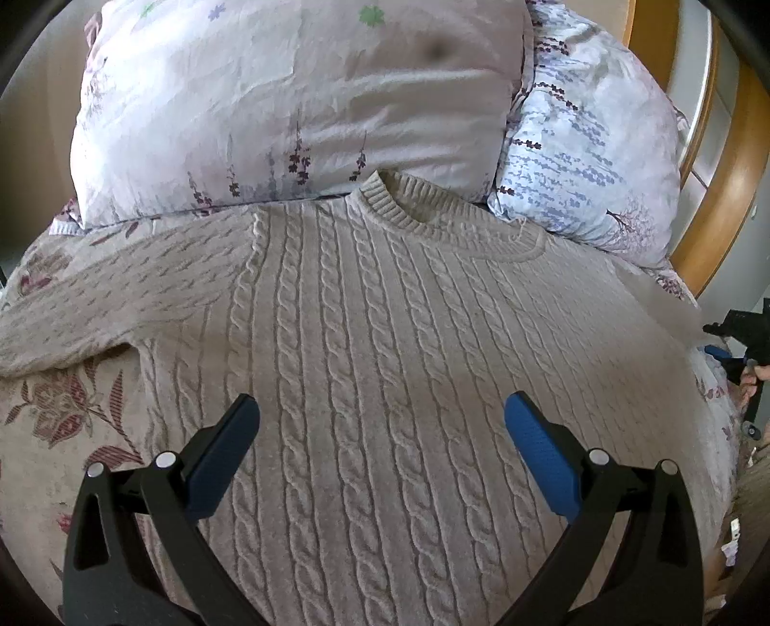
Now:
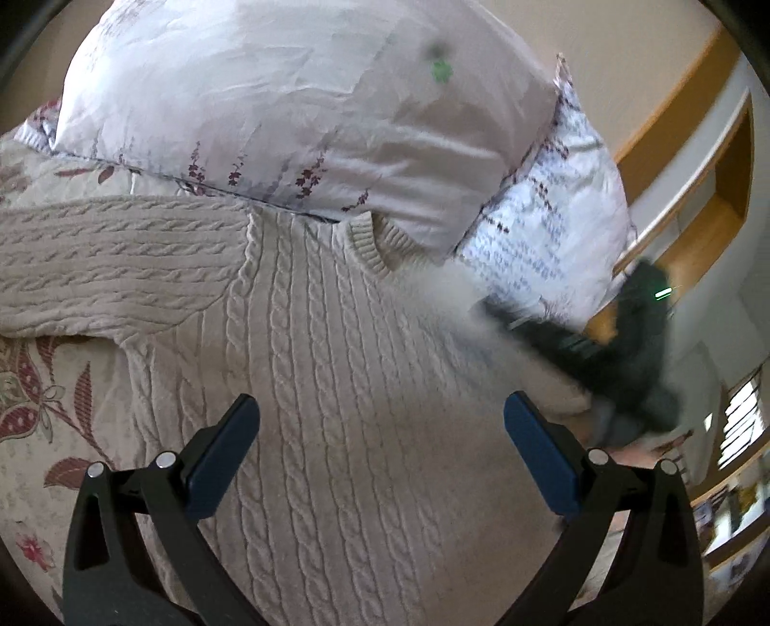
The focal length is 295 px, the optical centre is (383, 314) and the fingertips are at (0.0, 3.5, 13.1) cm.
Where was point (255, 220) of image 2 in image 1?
[260, 216]
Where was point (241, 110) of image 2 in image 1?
[210, 132]
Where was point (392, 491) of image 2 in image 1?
[422, 462]
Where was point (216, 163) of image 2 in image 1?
[213, 182]
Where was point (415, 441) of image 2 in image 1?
[458, 398]
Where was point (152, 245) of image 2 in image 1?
[169, 266]
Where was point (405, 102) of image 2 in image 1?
[350, 57]
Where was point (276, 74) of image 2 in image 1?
[222, 91]
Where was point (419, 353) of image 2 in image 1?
[463, 296]
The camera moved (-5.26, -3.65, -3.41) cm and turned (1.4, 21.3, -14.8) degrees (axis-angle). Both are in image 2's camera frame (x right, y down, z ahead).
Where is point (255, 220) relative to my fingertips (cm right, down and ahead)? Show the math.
Match in image 1: (260, 216)
Lens distortion: large, but it mostly cancels out here
Corrected for the turn = (260, 216) rotated by (-1.4, -21.3, 14.8) degrees = (143, 149)
Disparity in x = 143 − 255 = -112 px
Pixels from centre = 143 − 383 = -240 px
Depth = (focal length × move right − pixels from centre × move ahead) ÷ disparity = (295 × (-5.26) − (-240) × (-3.41)) ÷ (-112) = (-1551.7 − 818.4) ÷ (-112) = -2370.1 ÷ (-112) = 21.2 cm
Right of the camera ≈ -10.3 cm
Down from the camera ≈ -7.5 cm
From the fingertips = (right, down, depth) − fingertips = (-10.3, -7.5, 21.2) − (0.0, 3.5, 13.1) = (-10.3, -11.0, 8.1) cm
If I closed now, would that point be between the fingertips? no
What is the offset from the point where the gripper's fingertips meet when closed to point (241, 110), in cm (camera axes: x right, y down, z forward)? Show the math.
Match in image 1: (210, 132)
Lens distortion: too large to triangulate
Depth by eye ≈ 15.9 cm
Right of the camera ≈ -10.4 cm
Down from the camera ≈ -14.9 cm
From the fingertips = (right, down, depth) − fingertips = (-10.4, -14.9, 15.9) − (0.0, 3.5, 13.1) = (-10.4, -18.4, 2.8) cm
If I closed now, would that point be between the fingertips? no
